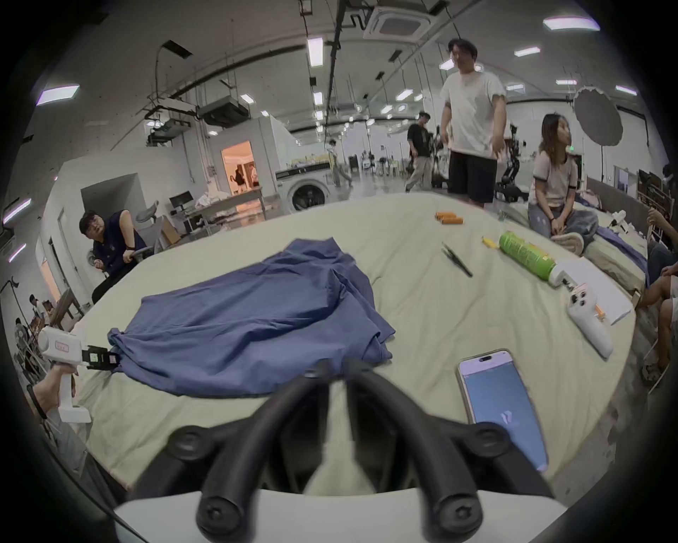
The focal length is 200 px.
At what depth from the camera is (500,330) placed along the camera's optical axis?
20.7 cm

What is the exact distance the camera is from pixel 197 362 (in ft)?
0.809

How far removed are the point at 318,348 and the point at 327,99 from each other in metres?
8.849

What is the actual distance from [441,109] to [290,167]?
6.469m

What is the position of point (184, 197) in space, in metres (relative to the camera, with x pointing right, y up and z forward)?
(-4.691, 2.271, 4.645)

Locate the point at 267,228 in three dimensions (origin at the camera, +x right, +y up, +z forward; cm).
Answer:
(-32.8, 19.5, 86.2)

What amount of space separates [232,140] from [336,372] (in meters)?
7.762

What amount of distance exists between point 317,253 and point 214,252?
529 millimetres

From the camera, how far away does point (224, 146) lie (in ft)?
17.443

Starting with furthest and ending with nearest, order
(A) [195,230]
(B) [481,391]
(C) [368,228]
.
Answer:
(A) [195,230] > (C) [368,228] > (B) [481,391]

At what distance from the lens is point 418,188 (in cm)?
433.9

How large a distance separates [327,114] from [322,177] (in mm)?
7176

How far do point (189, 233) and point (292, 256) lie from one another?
644.6cm

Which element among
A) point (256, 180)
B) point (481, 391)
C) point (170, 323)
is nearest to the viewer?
point (481, 391)

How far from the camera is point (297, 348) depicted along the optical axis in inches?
9.57

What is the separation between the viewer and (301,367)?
21.2 cm

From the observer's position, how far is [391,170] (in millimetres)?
7455

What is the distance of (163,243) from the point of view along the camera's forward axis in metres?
4.081

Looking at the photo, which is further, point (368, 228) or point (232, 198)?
point (232, 198)

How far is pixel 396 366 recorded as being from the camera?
21.1 cm

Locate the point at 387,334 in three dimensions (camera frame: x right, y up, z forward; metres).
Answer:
(0.061, -0.079, 0.240)

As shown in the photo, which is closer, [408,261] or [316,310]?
[316,310]
